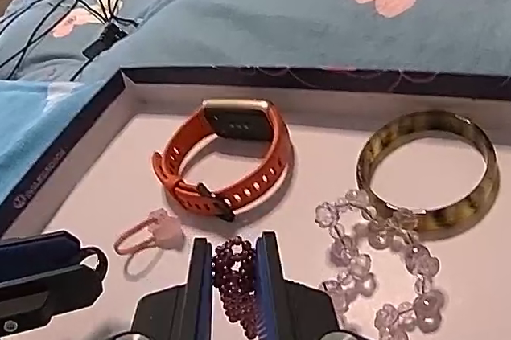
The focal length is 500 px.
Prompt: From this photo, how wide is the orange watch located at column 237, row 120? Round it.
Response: About 7 cm

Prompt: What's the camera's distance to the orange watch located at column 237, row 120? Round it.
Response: About 25 cm

